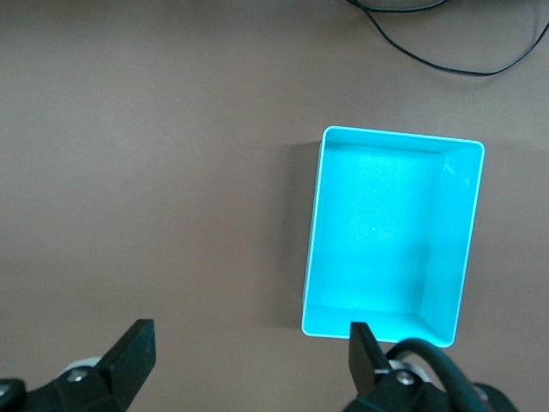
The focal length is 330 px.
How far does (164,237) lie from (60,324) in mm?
260

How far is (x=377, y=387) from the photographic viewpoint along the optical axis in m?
0.102

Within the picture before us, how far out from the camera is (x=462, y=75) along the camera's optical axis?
570 millimetres

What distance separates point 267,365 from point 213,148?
0.412 meters

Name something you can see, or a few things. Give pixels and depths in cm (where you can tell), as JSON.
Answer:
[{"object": "box", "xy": [377, 233], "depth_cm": 59.5}, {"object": "cable", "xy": [443, 68]}]

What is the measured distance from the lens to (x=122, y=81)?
571mm

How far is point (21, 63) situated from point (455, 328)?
0.841 metres

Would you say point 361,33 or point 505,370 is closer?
point 361,33

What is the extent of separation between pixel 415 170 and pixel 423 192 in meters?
0.042

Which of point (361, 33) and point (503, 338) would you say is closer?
point (361, 33)

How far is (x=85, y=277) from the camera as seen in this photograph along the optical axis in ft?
1.984

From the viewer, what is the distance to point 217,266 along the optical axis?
60.2 cm

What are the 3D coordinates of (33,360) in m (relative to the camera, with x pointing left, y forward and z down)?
(0.458, 0.620, 0.288)

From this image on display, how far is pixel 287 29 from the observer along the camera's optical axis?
562mm

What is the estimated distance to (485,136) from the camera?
580 millimetres

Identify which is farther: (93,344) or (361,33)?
(93,344)

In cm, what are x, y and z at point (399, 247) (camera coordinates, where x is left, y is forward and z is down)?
(-22.1, 59.8, 7.3)

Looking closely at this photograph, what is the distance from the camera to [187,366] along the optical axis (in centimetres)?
62.1
